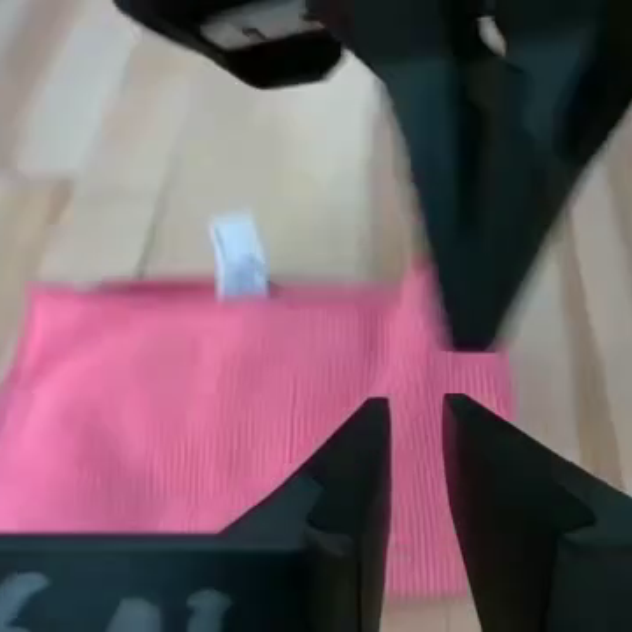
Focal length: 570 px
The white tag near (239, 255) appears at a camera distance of 22.7 centimeters.
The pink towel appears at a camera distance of 19.7 centimeters.
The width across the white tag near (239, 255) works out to 1.8 centimeters.
